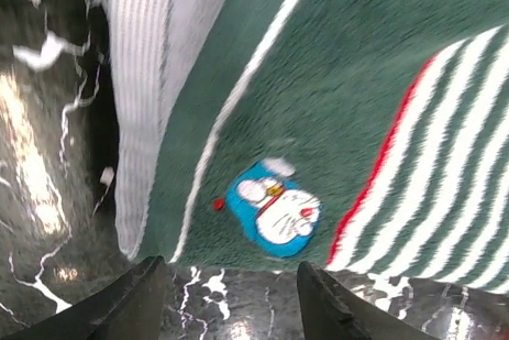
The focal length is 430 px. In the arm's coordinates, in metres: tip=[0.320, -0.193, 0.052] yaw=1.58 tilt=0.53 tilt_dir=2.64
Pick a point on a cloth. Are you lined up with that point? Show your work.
Cloth: at (375, 117)
Where the gripper would land: (215, 241)
Offset right in the picture ≈ 0.061 m
Offset up in the picture ≈ 0.048 m
Picture right, in the arm's axes = (cos(yaw), sin(yaw)) = (cos(1.58), sin(1.58)) = (-0.009, 1.000)
Picture up, in the arm's axes = (-sin(yaw), cos(yaw)) = (-1.000, -0.009)
Move = offset right × picture right + offset up × picture up = 0.061 × (-0.009, 1.000) + 0.048 × (-1.000, -0.009) = (-0.049, 0.061) m
New position = tip + move = (0.320, -0.193) + (-0.049, 0.061) = (0.271, -0.132) m
Distance to move = √((-0.049)² + 0.061²) = 0.078 m
Lined up (within 0.02 m)? 0.078 ≥ 0.02, so no
